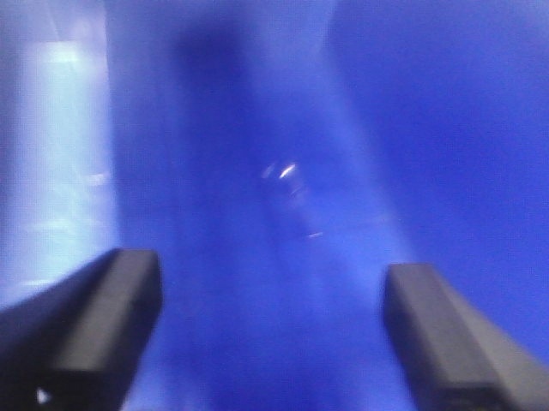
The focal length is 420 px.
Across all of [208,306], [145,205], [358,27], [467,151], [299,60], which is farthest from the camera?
[299,60]

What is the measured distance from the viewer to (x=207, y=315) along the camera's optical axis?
0.256 m

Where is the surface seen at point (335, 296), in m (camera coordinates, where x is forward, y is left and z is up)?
(0.275, -0.046, -0.071)

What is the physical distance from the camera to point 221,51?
1.202 feet

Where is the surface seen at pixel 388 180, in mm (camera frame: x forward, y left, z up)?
(298, -86, 5)

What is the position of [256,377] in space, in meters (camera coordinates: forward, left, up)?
(0.243, 0.004, -0.108)

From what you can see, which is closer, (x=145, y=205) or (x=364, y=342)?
(x=364, y=342)

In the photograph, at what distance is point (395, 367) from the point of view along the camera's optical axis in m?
0.259

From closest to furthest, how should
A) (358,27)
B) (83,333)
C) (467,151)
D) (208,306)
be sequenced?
(83,333)
(467,151)
(208,306)
(358,27)

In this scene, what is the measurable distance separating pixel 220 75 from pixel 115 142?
0.107 m

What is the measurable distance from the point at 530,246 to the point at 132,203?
230 mm

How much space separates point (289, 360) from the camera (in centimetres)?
25.0

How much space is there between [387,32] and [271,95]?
0.111m

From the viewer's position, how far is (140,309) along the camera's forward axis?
0.100 metres

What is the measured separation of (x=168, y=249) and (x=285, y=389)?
0.109 m

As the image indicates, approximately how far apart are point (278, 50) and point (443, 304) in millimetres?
321

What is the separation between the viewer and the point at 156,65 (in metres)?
0.356

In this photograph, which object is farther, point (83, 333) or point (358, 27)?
point (358, 27)

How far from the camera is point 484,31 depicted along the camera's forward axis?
0.207 metres

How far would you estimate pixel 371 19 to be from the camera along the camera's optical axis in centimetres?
29.8

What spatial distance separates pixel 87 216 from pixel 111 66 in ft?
0.444

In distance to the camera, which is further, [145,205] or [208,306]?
[145,205]

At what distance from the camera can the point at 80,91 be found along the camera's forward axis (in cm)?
33.0
